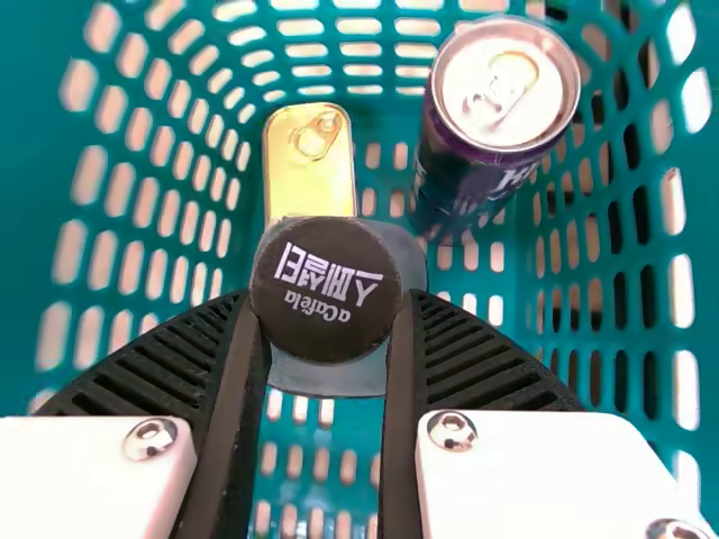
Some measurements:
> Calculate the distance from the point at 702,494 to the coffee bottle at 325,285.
0.138 m
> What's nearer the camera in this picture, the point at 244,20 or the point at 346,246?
the point at 346,246
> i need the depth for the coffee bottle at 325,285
0.112 m
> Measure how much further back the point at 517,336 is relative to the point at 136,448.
0.224 m
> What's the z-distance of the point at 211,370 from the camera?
0.092 m
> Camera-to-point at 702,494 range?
0.138 m
